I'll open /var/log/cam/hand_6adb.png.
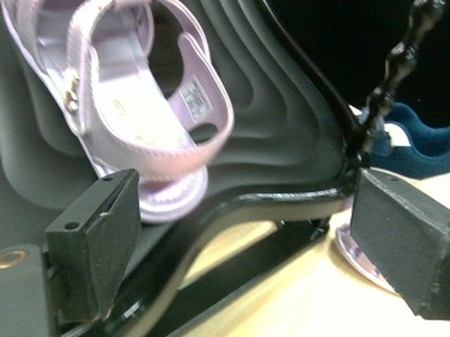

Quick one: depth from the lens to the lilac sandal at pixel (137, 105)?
16.5 centimetres

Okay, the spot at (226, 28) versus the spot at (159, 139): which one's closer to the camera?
the spot at (159, 139)

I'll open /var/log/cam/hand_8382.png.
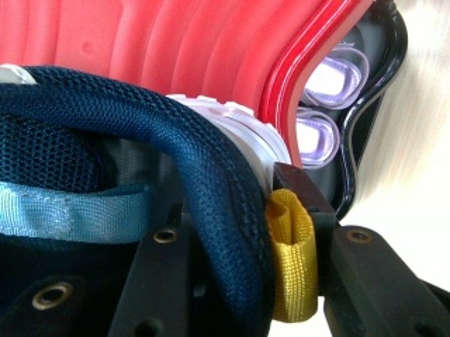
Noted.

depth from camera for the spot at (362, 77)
33.0 centimetres

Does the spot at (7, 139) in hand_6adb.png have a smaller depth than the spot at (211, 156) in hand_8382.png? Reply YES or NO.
NO

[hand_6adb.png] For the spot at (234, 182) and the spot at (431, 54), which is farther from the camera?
the spot at (431, 54)

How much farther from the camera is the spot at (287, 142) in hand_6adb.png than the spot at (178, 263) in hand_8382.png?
14.8 centimetres

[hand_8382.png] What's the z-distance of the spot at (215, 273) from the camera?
7.0 centimetres

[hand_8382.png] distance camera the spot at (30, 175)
8.7 centimetres

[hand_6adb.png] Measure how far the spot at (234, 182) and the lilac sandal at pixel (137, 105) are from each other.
6.8 centimetres

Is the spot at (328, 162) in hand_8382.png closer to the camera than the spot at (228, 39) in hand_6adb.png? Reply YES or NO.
NO

